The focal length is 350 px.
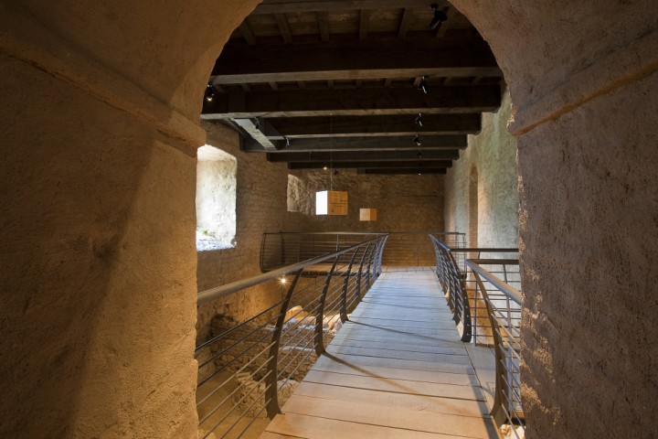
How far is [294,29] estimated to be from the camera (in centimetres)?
349

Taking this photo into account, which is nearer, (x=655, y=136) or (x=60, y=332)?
(x=655, y=136)

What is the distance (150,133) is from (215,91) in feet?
12.9

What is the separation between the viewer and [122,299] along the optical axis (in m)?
0.99

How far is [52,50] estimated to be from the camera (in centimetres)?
76

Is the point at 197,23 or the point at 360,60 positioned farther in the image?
the point at 360,60

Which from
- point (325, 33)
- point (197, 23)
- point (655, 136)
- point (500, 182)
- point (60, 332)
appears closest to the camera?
point (655, 136)

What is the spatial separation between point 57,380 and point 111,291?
232mm

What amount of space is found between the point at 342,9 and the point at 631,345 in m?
2.90

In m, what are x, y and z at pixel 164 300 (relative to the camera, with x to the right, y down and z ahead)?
(-0.56, 0.27, 1.19)

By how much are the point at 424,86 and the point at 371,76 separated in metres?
0.70

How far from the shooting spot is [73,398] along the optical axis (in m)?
0.84

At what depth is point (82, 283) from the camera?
2.84 ft

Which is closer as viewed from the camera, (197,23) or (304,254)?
(197,23)

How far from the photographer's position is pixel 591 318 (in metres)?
0.87

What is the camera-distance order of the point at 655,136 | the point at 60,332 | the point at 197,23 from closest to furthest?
the point at 655,136, the point at 60,332, the point at 197,23

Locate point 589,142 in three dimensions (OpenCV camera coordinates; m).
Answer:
(0.65, -0.19, 0.88)

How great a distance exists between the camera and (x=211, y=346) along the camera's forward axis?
20.9 feet

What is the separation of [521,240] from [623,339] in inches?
22.0

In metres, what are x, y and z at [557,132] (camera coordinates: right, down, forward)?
(0.66, -0.25, 1.01)

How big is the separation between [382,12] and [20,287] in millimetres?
3413

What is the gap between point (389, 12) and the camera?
3.22 m

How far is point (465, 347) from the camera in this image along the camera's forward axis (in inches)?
115
